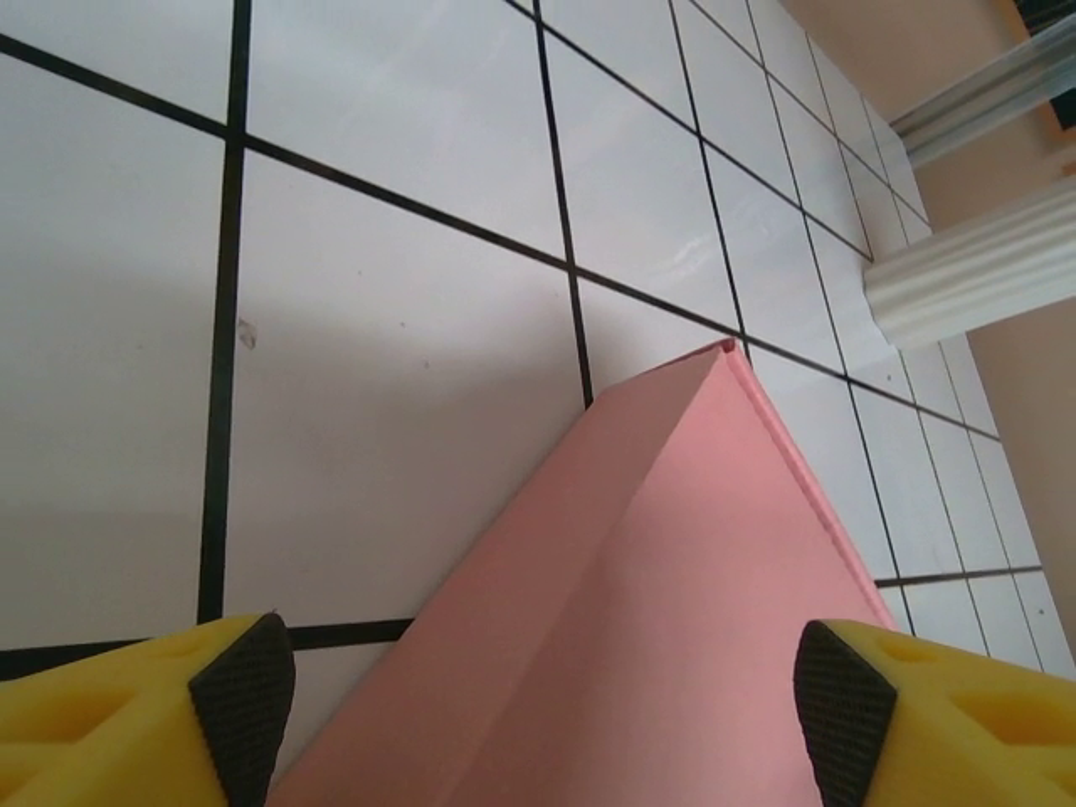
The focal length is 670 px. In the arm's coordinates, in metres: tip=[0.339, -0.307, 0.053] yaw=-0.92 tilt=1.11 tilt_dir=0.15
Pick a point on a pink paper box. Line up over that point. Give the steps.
Pink paper box: at (599, 659)
Spot straight below the gripper: (423, 661)
Offset right in the picture ≈ 0.012 m
Offset up in the picture ≈ -0.001 m
Picture right, in the arm's axes = (cos(yaw), sin(yaw)) = (cos(-0.92), sin(-0.92)) = (0.606, -0.796)
Picture up, in the arm's axes = (-sin(yaw), cos(yaw)) = (0.796, 0.606)
Move = offset right × picture right + offset up × picture up = 0.012 × (0.606, -0.796) + (-0.001) × (0.796, 0.606) = (0.006, -0.010) m
Target = tip + move = (0.339, -0.307) + (0.006, -0.010) = (0.345, -0.317) m
Length of the move = √(0.006² + (-0.010)²) = 0.012 m
Lined up before the move (within 0.02 m)? 0.012 < 0.02, so yes
